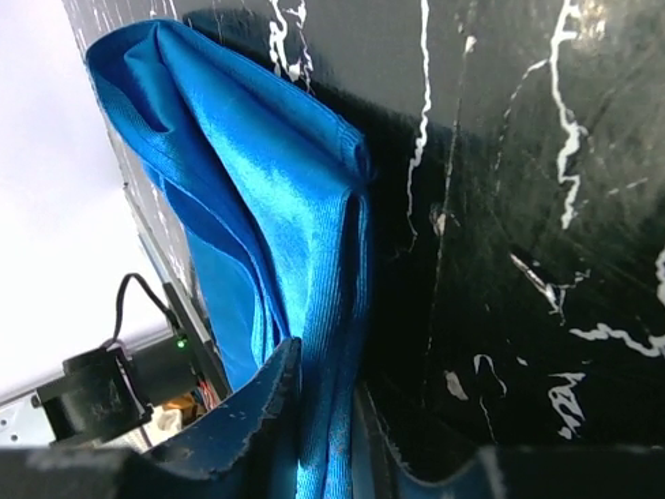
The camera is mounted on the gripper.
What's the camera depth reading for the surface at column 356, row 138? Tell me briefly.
Roughly 10.1 centimeters.
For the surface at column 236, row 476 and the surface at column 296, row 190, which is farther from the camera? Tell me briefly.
The surface at column 296, row 190 is farther.
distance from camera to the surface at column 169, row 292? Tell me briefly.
Maybe 59.9 centimeters.
